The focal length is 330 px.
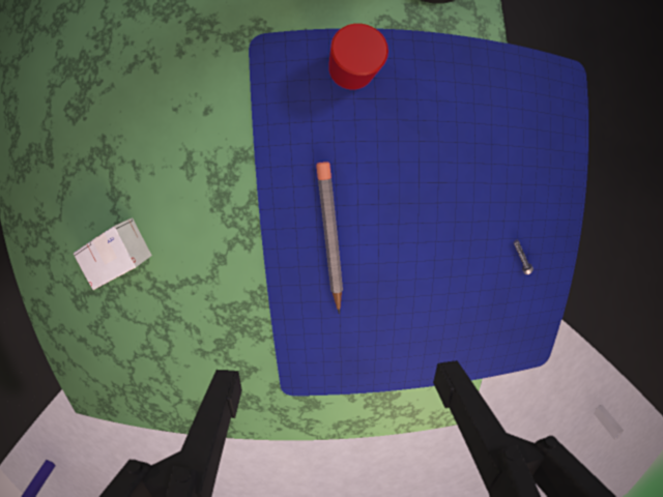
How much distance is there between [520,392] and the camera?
1.398 meters

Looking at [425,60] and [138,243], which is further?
[138,243]

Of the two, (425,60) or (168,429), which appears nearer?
(425,60)

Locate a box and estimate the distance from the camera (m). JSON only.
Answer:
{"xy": [112, 254], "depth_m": 0.247}

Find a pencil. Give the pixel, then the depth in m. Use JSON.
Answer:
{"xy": [329, 231], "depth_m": 0.271}

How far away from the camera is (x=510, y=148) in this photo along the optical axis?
262 mm

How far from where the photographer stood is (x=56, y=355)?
32.4 cm

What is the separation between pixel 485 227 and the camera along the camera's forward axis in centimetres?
28.5

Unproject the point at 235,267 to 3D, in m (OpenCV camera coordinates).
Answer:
(-0.088, 0.018, 0.291)

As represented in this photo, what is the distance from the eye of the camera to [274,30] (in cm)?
22.7

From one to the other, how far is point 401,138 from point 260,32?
15.0cm

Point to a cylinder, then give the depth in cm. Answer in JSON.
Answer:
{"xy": [356, 55], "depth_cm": 18.4}

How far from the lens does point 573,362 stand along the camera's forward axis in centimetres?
136.6

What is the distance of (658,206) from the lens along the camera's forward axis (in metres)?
0.321

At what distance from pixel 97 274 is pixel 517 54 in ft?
1.470

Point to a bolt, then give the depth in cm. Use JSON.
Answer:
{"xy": [525, 264], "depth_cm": 29.0}

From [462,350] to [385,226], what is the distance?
16.9 cm

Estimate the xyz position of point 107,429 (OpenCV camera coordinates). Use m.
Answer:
(-1.346, 1.107, 1.432)

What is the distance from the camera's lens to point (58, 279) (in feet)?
0.948

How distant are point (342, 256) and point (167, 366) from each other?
23.9 cm
